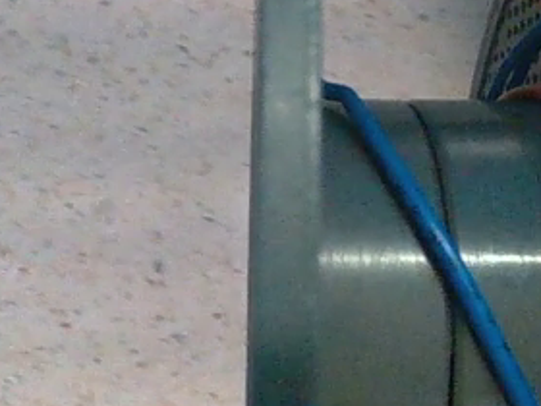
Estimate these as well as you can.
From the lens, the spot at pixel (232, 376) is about twenty-nine centimetres away.
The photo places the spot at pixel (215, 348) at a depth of twenty-nine centimetres.
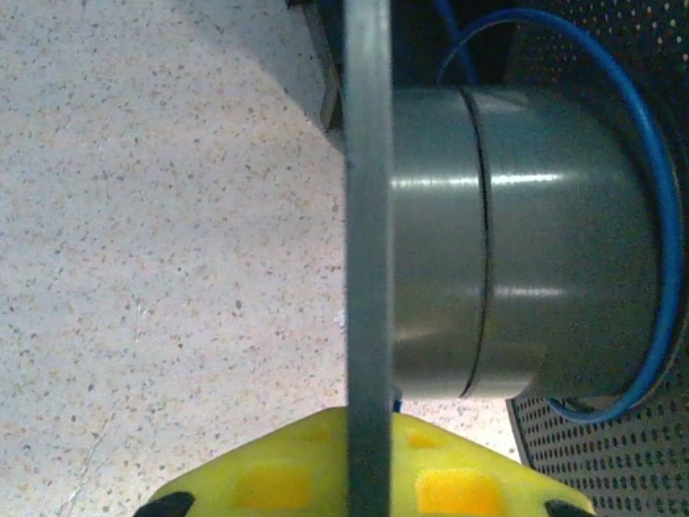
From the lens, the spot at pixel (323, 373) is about thirty-two centimetres away.
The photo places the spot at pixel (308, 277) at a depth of thirty-two centimetres.
